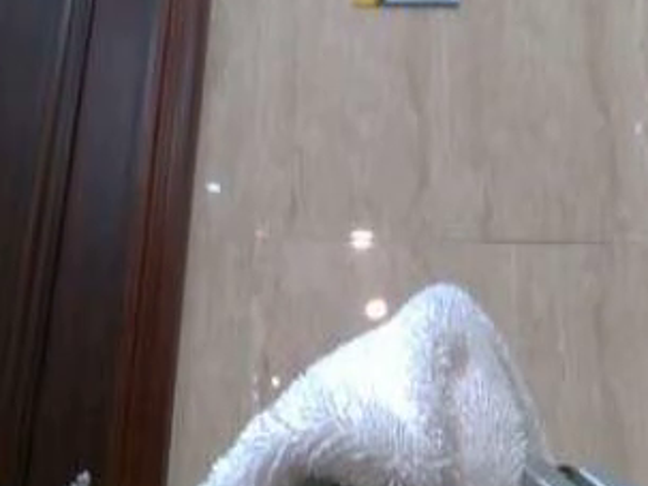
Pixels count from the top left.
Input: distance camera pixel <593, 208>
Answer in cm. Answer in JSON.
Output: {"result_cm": 68.7}
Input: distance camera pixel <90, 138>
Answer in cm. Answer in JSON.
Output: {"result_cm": 88.4}
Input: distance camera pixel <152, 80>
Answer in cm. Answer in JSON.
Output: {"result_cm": 76.5}
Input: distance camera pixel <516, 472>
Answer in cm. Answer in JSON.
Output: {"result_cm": 16.2}
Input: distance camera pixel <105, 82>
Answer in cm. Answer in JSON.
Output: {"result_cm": 90.0}
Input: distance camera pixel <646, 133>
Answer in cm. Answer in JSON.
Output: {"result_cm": 69.9}
